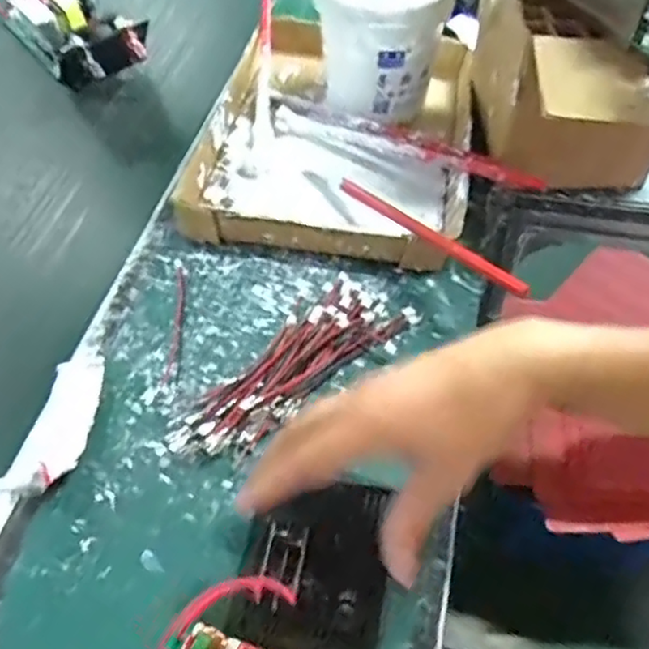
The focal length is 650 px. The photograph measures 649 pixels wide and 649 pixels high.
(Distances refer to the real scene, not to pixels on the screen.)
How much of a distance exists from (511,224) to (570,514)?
18.97 inches

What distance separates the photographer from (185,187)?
56.6cm

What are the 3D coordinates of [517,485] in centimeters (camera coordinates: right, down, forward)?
(27.3, 22.8, 90.9)

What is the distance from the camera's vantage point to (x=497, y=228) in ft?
2.08

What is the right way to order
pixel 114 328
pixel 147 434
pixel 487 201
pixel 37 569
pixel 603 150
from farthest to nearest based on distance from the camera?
pixel 487 201 > pixel 603 150 > pixel 114 328 > pixel 147 434 > pixel 37 569

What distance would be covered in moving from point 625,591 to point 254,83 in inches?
34.44

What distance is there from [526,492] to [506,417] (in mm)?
670

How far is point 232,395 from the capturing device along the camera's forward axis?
0.45 m

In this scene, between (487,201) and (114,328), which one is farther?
(487,201)

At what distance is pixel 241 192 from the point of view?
1.925 ft

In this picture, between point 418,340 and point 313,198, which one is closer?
point 418,340

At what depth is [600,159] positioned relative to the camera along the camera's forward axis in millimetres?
556

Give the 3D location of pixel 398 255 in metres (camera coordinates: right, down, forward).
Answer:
(0.059, -0.055, 0.523)

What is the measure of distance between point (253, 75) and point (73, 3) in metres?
0.24

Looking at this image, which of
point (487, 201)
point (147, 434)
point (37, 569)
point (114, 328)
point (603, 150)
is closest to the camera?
point (37, 569)

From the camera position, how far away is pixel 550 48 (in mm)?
462

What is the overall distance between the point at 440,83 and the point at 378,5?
0.15m

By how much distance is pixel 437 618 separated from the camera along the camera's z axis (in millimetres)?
368

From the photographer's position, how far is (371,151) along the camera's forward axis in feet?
1.99

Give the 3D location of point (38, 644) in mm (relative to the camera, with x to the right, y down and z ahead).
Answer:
(-159, 177, 363)

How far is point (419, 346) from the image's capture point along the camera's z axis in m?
0.48

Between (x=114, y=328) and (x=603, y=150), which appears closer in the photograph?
(x=114, y=328)

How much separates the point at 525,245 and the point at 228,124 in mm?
315
